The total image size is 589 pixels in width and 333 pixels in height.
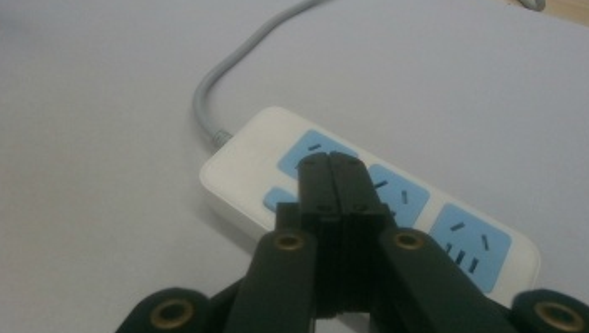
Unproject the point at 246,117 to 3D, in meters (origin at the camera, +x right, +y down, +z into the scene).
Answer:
(-0.034, -0.035, 0.258)

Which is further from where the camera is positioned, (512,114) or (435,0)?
(435,0)

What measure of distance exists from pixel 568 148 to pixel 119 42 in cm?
35.3

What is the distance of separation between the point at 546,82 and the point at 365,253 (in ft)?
0.92

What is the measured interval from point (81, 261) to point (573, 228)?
281 mm

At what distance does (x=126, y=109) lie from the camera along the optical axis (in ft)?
0.86

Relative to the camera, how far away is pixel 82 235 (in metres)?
0.21

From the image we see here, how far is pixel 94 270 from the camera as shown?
0.647 feet

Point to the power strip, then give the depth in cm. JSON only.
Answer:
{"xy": [409, 198], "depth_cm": 18.6}

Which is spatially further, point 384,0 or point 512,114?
point 384,0

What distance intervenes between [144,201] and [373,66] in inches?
7.75

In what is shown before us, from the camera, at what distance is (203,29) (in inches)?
12.44

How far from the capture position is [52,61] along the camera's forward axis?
29.4 centimetres

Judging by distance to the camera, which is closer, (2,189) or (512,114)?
(2,189)

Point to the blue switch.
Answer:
(280, 196)

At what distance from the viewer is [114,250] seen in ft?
0.67

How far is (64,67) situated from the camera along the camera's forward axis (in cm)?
28.9

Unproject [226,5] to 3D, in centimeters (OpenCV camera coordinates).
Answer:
(-6.3, -15.1, 33.6)

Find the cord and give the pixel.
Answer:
[235, 61]

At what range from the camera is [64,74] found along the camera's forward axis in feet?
0.94
